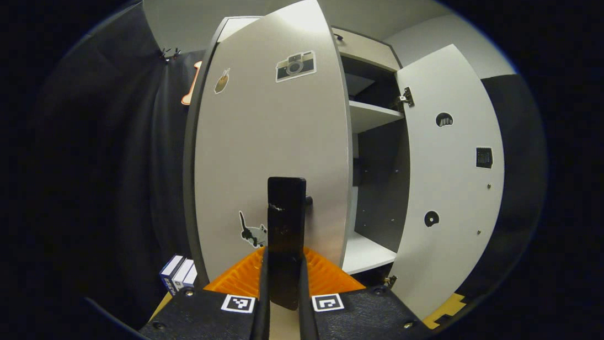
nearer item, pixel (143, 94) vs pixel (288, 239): pixel (288, 239)
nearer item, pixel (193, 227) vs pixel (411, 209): pixel (193, 227)
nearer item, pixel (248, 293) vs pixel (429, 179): pixel (248, 293)
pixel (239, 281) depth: 8.1 cm
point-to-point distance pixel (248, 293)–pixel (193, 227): 23.5 cm
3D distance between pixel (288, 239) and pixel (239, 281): 4.6 cm
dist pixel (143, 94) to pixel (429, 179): 103.3 cm
